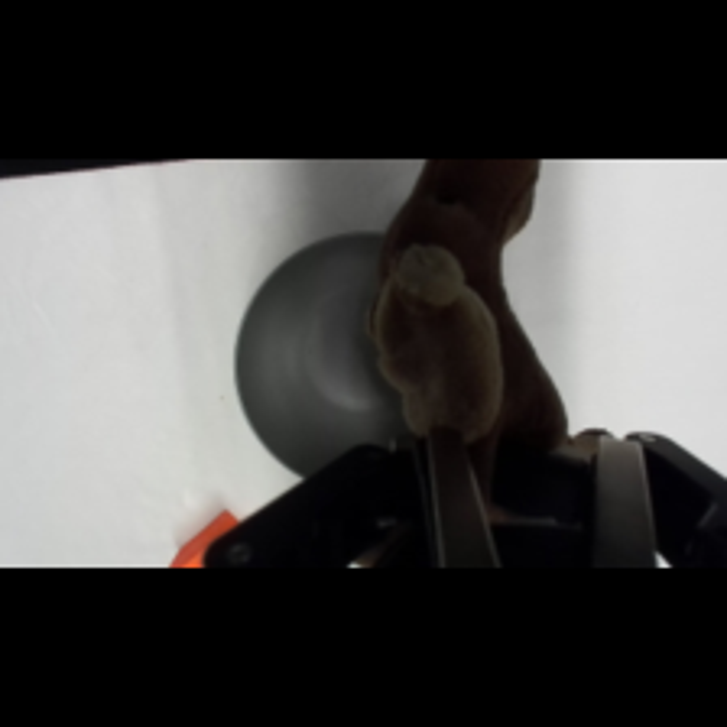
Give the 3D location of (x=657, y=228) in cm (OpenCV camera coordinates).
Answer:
(23.9, -11.5, 32.1)

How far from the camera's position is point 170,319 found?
307 millimetres

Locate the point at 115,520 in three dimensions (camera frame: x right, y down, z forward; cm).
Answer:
(-20.9, 12.8, 32.9)

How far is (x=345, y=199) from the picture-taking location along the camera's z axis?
0.301m

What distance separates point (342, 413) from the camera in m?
0.321

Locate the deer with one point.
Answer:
(446, 316)

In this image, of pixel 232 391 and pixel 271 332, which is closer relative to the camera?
pixel 271 332

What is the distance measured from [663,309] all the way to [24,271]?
1.675 ft

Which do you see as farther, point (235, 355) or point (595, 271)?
point (595, 271)

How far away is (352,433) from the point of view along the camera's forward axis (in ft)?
1.038

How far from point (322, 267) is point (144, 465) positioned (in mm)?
219

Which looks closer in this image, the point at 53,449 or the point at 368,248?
the point at 368,248

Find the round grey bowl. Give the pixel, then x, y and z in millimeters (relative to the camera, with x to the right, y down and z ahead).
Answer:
[309,381], at (-44, 10, 317)

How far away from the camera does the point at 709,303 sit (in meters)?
0.333

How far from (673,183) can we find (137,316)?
1.440ft

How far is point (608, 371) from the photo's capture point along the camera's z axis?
33.7 centimetres

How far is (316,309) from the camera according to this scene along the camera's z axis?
0.308 metres

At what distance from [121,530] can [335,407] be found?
21.0 cm

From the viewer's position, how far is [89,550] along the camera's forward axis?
1.088ft
